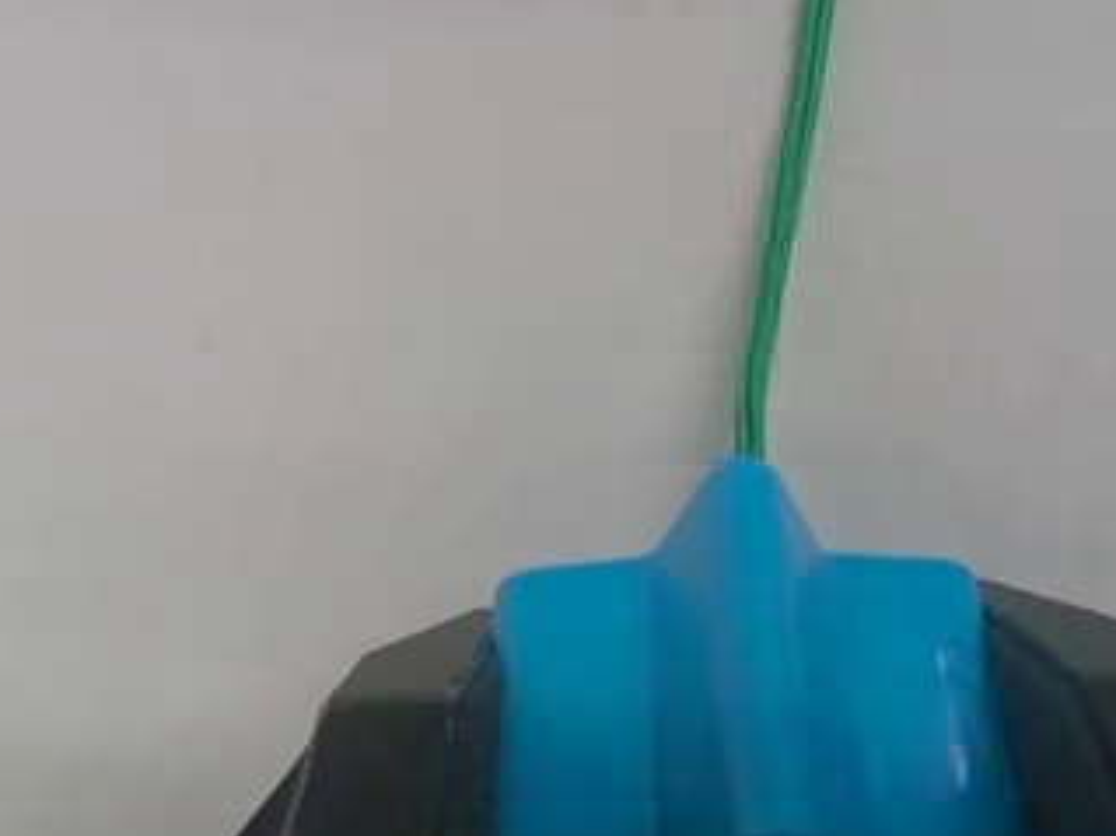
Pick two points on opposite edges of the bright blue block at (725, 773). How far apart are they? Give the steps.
Physical span ≈ 2.9 cm
Edge pixels: (502, 777), (1006, 770)
Span in the image = sqrt((1006 - 502)^2 + (777 - 770)^2) = 504 px
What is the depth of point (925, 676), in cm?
8.2
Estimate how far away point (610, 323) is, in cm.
11.7
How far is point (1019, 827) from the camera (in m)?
0.078
